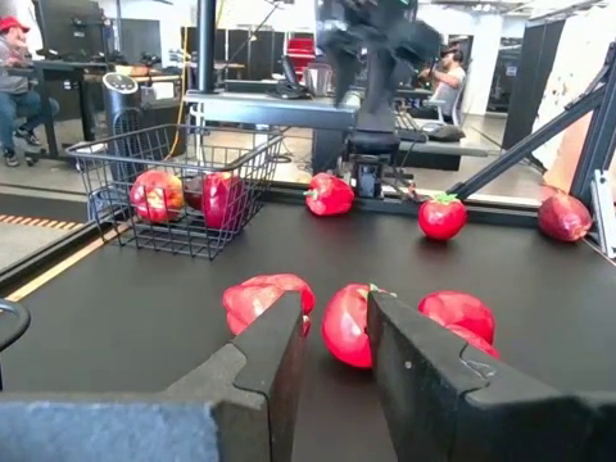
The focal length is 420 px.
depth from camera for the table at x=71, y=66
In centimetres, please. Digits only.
388
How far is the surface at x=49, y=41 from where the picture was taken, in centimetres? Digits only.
389
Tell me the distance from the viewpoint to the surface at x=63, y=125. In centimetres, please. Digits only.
455
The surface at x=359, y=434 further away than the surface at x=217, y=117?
no
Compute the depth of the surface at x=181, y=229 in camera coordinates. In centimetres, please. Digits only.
61
